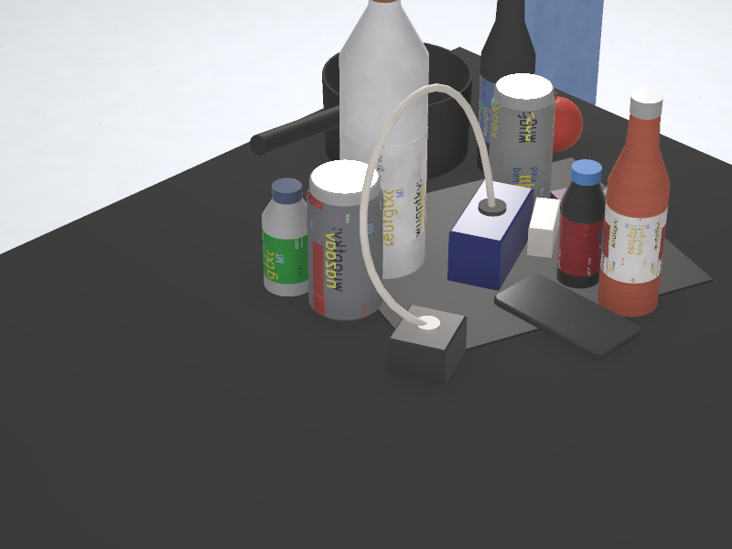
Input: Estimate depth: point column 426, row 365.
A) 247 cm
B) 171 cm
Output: B
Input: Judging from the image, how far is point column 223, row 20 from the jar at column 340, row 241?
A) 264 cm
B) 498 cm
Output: A
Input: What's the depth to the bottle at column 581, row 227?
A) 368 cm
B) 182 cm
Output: B
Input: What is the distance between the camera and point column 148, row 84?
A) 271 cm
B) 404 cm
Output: B
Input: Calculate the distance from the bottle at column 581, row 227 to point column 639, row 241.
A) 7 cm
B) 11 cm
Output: A
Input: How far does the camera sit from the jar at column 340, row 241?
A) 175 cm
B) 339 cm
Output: A
